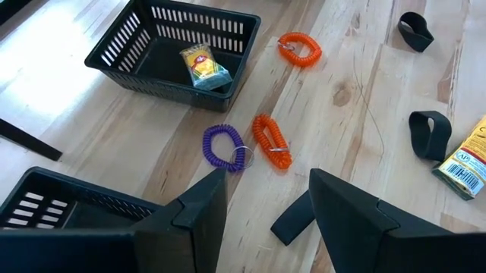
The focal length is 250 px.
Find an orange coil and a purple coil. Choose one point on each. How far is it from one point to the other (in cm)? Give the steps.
Orange coil: at (279, 156), depth ≈ 24.0 cm
Purple coil: at (215, 130), depth ≈ 26.0 cm
Gap in the image plane ≈ 7.0 cm
Depth gap = 26.0 - 24.0 = 2.0 cm
Straight-line distance = √(gap in the image plane² + depth gap²) = √(7.0² + 2.0²) = 7.3 cm
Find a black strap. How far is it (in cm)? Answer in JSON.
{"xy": [418, 36], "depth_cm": 29.8}
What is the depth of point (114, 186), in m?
0.243
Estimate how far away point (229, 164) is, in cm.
24.3
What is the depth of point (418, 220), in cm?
6.3
